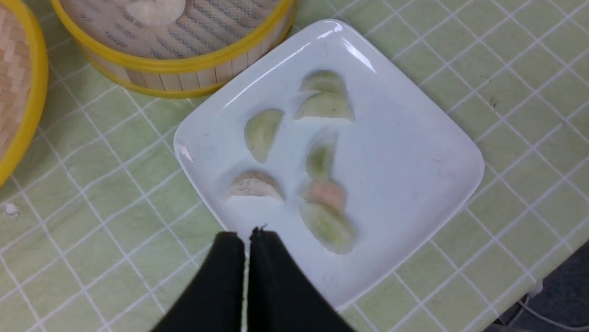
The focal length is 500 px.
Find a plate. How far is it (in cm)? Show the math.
Pixel: (409, 165)
Endpoints: (241, 73), (413, 252)
Size in the image = √((413 - 241)² + (252 - 73)²) = 248 px
True size ≈ 23.5 cm
Distance = focal length × true size / size in the image = 500 × 23.5 / 248 = 47.4 cm
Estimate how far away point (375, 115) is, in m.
0.510
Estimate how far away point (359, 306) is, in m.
0.455
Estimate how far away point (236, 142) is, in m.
0.500
